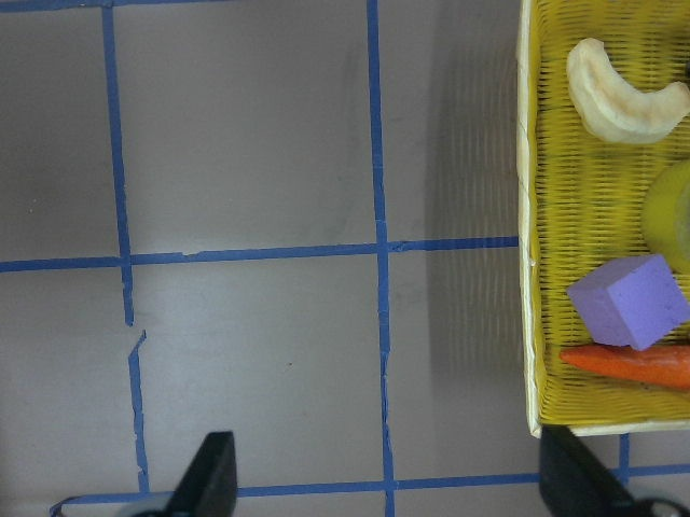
The spot at (4, 270) is at a depth of 47.3 cm.
Given the spot at (482, 197) and the spot at (202, 497), the farther one from the lens is the spot at (482, 197).
The depth of the spot at (426, 33) is 45.6 cm.
In this image, the depth of the spot at (619, 373) is roughly 45.2 cm.
The spot at (371, 124) sits 46.3 cm from the camera.
